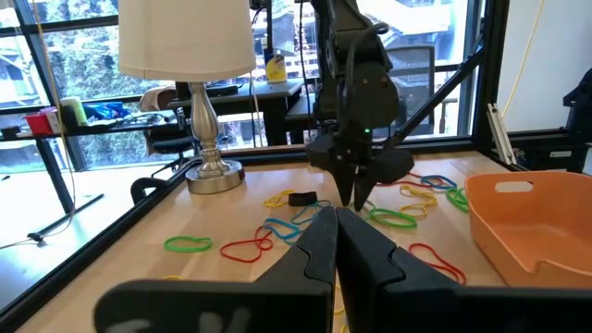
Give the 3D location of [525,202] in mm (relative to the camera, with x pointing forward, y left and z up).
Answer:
(396, -303, -43)

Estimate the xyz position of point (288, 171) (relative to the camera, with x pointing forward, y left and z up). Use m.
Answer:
(0.716, 0.025, -0.005)

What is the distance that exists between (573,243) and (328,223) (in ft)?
1.422

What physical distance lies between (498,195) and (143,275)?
18.93 inches

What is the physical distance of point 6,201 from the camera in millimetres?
3199

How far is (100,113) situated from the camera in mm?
2351

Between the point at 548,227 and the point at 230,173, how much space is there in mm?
545

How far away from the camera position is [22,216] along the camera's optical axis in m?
2.798

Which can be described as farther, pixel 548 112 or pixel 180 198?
pixel 548 112

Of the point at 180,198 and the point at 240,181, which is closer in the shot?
the point at 180,198

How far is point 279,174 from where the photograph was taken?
70.1cm

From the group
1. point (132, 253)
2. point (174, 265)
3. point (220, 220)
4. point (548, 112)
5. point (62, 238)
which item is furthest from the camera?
point (62, 238)

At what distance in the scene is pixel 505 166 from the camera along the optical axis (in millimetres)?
624

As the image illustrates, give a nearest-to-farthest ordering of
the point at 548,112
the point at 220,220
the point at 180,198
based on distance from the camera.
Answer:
the point at 220,220 < the point at 180,198 < the point at 548,112

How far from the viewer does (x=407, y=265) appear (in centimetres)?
6.4

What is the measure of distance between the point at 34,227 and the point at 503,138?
3.407 m

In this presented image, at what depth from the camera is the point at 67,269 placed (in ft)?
1.288

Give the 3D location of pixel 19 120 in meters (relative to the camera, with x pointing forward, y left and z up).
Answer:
(2.587, 2.433, 0.426)

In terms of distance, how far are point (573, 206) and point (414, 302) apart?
1.514 feet

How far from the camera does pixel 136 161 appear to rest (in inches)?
143.79

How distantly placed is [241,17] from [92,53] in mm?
3406

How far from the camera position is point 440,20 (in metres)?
2.715
